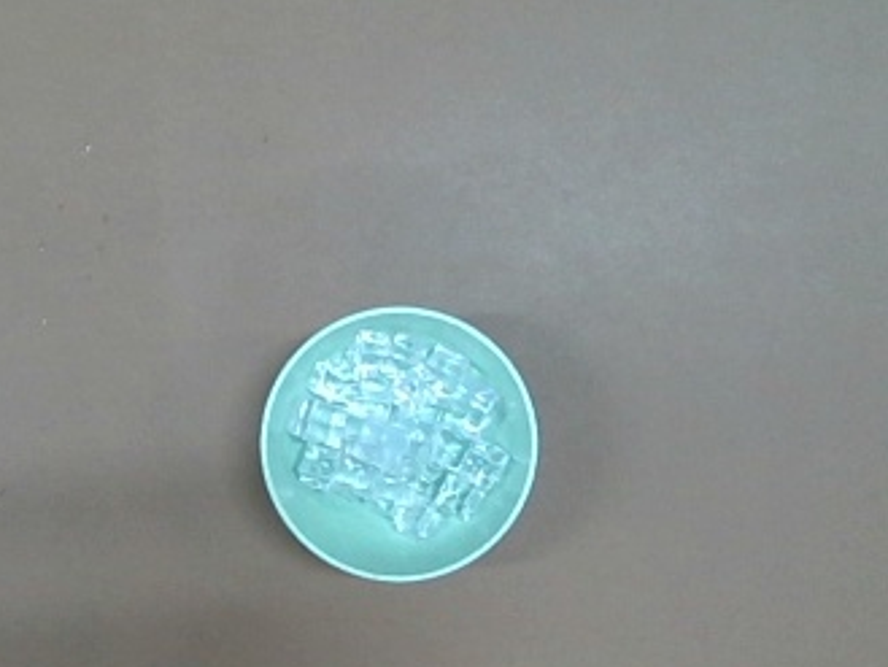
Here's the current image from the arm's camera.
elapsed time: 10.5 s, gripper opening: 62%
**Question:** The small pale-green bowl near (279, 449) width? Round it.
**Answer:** about 14 cm

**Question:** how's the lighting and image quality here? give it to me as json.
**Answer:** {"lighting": "dim and uneven, with a soft brighter patch on the surface", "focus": "slightly soft", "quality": "a bit grainy and low-res"}

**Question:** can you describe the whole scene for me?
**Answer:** a round mint-green bowl sits on a plain grayish-brown surface, seen from above. it holds a pile of clear, glassy cube-shaped pieces, and the rest of the surface is mostly empty apart from a few tiny specks.

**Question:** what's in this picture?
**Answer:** a round pale-green bowl filled with clear, shiny cube-like pieces, sitting on a plain grayish-brown surface.

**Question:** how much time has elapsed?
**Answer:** 10.5 s have elapsed.

